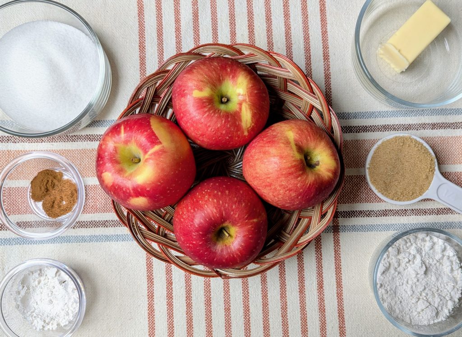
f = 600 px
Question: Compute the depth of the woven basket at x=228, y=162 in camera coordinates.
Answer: 53.8 centimeters.

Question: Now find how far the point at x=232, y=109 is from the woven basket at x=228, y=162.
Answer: 7.9 centimeters.

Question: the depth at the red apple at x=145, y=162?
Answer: 46.4 centimeters.

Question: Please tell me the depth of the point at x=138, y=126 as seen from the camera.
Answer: 46.9 centimeters.

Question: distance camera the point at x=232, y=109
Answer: 47.0 centimeters.

